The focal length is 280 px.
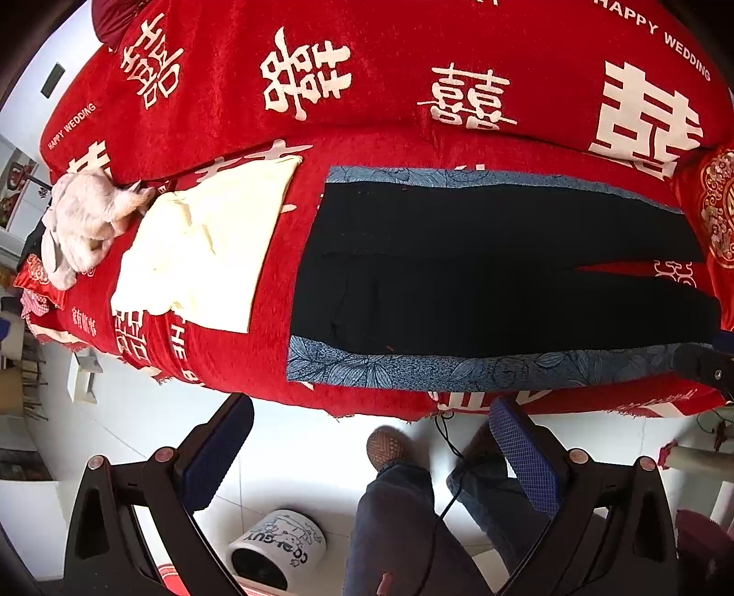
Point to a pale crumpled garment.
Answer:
(83, 225)

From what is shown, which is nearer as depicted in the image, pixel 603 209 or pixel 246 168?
pixel 603 209

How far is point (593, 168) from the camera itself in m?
0.385

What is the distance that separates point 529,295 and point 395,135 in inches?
16.09

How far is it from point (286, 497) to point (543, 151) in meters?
1.178

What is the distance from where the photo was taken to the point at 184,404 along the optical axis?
3.010 feet

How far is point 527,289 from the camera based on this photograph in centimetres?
33.6

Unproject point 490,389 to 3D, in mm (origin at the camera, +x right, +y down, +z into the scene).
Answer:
(152, 98, 329)

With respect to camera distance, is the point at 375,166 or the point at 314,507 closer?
the point at 375,166

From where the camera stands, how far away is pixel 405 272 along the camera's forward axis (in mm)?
369

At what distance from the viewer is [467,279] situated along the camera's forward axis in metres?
0.355

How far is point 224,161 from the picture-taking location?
581 mm

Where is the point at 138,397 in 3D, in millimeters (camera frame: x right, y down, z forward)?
(-1107, 406, 971)

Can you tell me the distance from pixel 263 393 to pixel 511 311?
1.278 feet

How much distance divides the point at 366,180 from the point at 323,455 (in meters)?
0.769

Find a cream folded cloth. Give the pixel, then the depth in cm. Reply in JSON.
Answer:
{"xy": [202, 248], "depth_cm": 45.9}

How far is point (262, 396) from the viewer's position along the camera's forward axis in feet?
1.412

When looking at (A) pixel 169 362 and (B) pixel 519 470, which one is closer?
(B) pixel 519 470

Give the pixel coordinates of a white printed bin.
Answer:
[275, 550]

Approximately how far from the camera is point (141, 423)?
93.5cm
